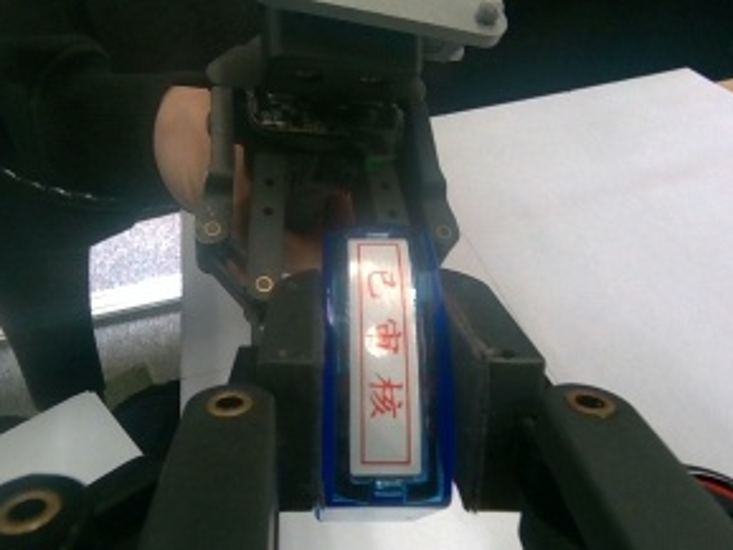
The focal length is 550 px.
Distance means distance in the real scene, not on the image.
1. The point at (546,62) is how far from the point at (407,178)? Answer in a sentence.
The estimated distance from the point at (546,62) to the point at (407,178) is 101.6 cm.
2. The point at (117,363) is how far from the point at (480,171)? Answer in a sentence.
The estimated distance from the point at (117,363) to the point at (480,171) is 104.9 cm.
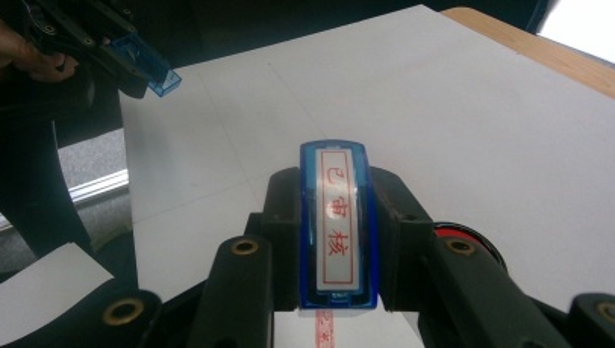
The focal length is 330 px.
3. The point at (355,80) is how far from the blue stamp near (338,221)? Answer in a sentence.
The estimated distance from the point at (355,80) to the blue stamp near (338,221) is 36.0 cm.
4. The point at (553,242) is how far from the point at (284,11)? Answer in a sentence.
The estimated distance from the point at (553,242) to the point at (284,11) is 112.8 cm.
